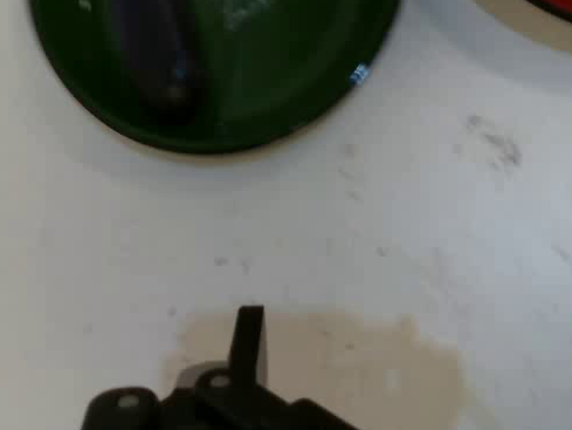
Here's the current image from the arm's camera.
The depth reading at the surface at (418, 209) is 404 mm.
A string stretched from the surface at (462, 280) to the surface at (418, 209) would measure 47 mm.
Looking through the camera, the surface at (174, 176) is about 430 mm away.
